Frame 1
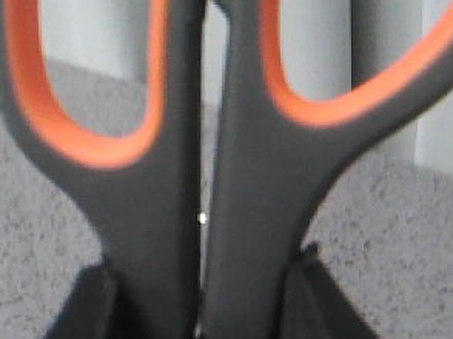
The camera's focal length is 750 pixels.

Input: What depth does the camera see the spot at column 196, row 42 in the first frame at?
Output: Approximately 10.3 cm.
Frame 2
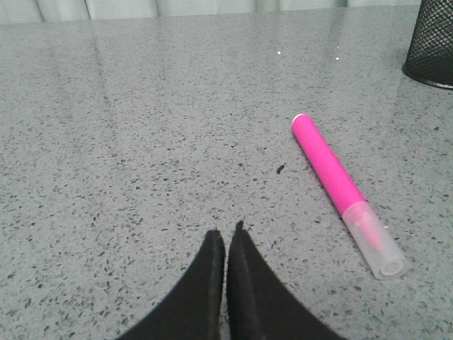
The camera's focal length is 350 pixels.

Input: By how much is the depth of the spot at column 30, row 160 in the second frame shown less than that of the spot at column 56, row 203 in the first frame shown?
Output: 16.0 cm.
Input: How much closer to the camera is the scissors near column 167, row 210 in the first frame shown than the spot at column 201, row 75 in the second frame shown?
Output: 25.4 cm.
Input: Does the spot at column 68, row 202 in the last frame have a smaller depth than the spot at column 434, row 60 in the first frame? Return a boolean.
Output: False
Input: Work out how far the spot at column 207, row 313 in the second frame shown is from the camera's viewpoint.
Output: Approximately 6.8 cm.
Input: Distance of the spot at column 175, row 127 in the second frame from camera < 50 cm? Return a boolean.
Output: True
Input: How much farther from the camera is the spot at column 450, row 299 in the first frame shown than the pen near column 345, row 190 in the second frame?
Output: 14.0 cm.
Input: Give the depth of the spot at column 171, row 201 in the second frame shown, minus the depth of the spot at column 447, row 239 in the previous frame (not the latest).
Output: -15.6 cm.
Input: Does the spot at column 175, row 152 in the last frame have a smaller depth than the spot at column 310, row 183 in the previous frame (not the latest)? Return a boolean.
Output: False
